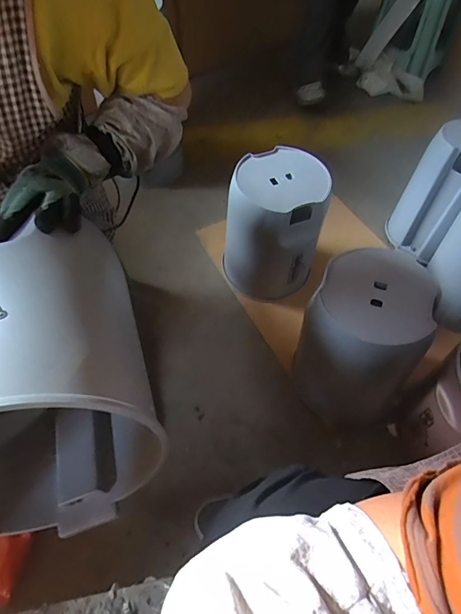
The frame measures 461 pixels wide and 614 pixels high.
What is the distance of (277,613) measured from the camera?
201 mm

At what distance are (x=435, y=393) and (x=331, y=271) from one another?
0.296 metres

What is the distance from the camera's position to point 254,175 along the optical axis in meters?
0.910

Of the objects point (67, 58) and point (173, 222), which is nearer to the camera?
point (67, 58)

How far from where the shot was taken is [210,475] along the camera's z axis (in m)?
0.853

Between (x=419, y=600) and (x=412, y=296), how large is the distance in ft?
1.904

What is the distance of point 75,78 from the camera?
1.728ft

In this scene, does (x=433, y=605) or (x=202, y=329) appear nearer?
(x=433, y=605)

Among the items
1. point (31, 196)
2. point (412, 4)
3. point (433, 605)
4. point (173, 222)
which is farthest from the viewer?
point (412, 4)

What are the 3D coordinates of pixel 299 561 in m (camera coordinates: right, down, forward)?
(0.039, 0.144, 0.218)

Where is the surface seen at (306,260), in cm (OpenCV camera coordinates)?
(20.4, -12.6, 103.9)

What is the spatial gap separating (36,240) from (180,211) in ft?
2.954

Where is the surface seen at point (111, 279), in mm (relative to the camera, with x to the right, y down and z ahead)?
(-158, -36, 514)

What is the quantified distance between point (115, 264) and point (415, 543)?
0.472 meters

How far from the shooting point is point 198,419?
909 millimetres

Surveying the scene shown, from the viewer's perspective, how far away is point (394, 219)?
1288mm

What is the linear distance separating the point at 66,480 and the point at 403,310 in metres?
0.578

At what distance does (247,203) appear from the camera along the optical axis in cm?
86.8

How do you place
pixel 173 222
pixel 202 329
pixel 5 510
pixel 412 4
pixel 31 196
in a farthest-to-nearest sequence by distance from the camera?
pixel 412 4 → pixel 173 222 → pixel 202 329 → pixel 31 196 → pixel 5 510

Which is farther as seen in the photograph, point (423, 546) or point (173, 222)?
point (173, 222)

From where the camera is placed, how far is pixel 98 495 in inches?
17.79

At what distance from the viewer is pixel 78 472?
46.7 centimetres

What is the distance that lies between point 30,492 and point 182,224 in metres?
0.948
